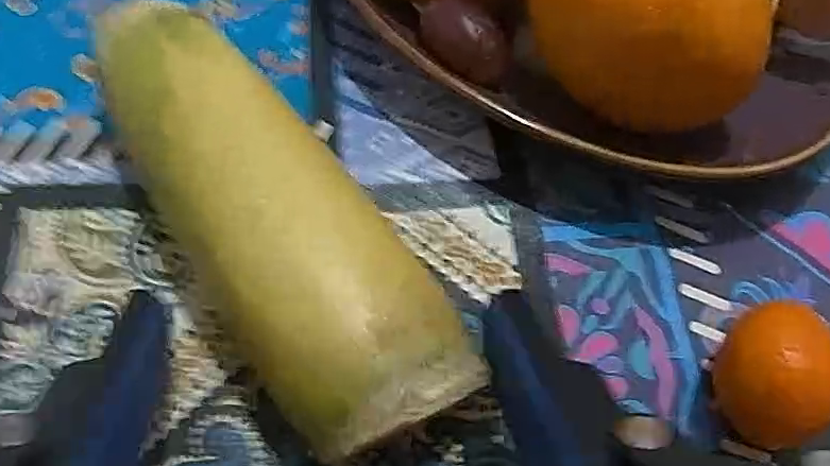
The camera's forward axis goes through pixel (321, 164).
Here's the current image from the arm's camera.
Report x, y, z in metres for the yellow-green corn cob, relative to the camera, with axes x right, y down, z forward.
(-0.007, 0.018, 0.112)
